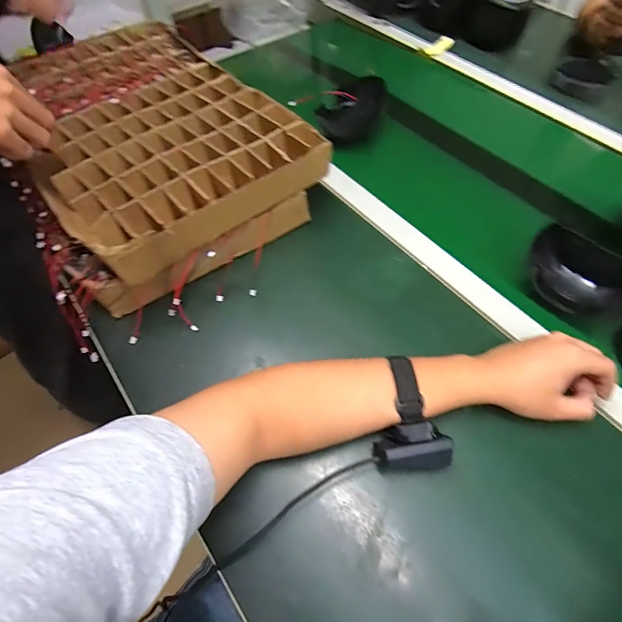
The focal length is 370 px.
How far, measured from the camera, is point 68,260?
1.529 ft

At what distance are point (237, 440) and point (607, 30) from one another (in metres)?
0.90

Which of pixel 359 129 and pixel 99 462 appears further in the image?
pixel 359 129

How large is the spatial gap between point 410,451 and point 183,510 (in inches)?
7.95

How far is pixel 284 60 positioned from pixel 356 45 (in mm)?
236

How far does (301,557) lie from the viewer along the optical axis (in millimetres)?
335

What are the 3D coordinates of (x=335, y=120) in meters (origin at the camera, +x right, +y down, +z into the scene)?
(0.043, -0.334, 0.653)

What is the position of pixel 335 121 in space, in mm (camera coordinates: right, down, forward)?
(43, -332, 653)

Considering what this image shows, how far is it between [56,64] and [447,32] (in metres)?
0.82

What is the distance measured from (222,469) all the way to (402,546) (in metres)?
0.18

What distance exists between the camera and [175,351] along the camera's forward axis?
451 mm

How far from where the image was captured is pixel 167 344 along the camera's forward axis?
45.6 cm

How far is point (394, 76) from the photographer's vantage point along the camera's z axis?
1.02 m

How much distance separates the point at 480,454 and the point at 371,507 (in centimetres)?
12.2

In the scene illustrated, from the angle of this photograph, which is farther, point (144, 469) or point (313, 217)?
point (313, 217)

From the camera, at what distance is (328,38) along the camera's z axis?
3.613 feet

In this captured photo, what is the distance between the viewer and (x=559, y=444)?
0.36m

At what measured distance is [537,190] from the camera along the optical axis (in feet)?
2.05

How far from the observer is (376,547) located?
0.34m

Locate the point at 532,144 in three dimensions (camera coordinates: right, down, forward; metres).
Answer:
(0.596, -0.449, 0.998)

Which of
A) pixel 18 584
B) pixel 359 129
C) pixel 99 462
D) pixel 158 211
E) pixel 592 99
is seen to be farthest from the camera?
pixel 592 99

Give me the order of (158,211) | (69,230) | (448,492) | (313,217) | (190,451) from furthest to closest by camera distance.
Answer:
(313,217) > (158,211) > (69,230) > (448,492) > (190,451)

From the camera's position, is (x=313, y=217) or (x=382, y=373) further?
(x=313, y=217)
